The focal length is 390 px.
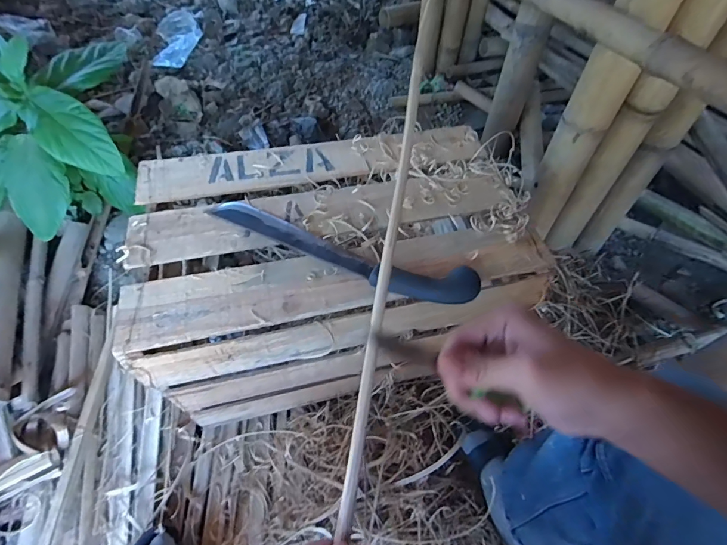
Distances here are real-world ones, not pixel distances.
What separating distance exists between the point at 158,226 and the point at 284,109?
935 millimetres

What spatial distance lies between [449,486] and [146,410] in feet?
1.932

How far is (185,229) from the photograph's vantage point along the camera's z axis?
56.3 cm

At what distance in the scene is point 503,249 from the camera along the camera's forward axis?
1.803 ft

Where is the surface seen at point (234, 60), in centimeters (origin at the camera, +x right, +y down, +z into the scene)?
(-49.2, -81.1, 144.6)

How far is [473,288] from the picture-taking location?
497 mm

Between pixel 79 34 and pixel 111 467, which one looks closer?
pixel 111 467

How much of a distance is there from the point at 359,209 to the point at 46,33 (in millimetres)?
1620

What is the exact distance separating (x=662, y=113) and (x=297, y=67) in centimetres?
122.0

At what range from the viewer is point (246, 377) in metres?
0.595

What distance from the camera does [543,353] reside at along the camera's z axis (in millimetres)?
235

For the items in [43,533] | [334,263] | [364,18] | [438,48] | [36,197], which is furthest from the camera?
[364,18]

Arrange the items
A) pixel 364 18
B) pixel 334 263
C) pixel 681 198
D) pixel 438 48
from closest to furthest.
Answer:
pixel 334 263
pixel 681 198
pixel 438 48
pixel 364 18

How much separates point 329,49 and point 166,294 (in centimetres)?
141.6

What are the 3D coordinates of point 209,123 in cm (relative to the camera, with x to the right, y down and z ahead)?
(-51.3, -49.7, 126.8)

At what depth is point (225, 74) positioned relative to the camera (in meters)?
1.410

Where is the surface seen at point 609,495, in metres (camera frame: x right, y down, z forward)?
(0.235, 0.212, 0.375)

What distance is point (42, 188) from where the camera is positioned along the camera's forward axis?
78.1cm

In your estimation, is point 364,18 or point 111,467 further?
point 364,18

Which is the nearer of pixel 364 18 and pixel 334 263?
pixel 334 263

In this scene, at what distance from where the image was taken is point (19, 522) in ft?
2.217

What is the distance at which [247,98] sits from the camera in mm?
1353

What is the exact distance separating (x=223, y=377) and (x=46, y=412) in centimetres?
40.9
